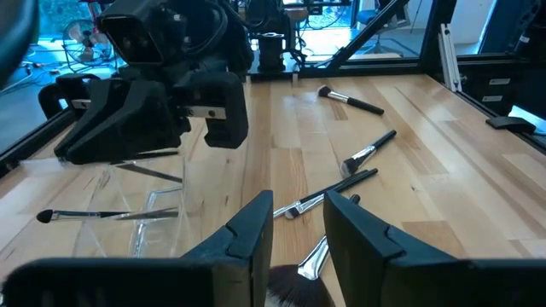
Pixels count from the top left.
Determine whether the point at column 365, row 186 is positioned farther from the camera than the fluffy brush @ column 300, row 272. yes
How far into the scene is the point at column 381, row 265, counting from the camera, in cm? 6.1 centimeters
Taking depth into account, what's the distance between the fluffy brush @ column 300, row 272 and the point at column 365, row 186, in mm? 139 millimeters
